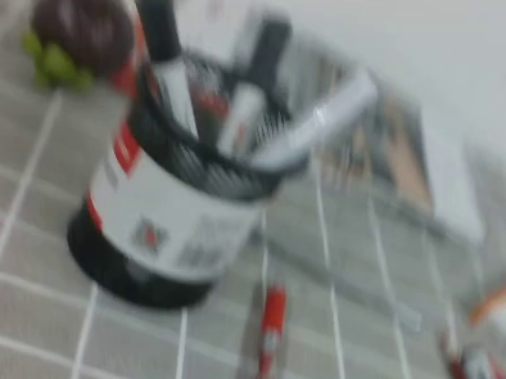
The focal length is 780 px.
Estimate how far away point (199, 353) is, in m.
0.39
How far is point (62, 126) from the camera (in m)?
0.47
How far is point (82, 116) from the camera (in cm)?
48.4
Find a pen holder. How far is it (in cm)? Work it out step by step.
Location: (168, 212)
Opposite edges: (98, 282), (227, 112)
Size in pixels = sqrt((227 - 98)^2 + (282 - 112)^2) = 213 px
Physical size: about 10.4 cm
Depth = focal length * physical size / size in pixels = 780 * 10.4 / 213 = 38.1 cm
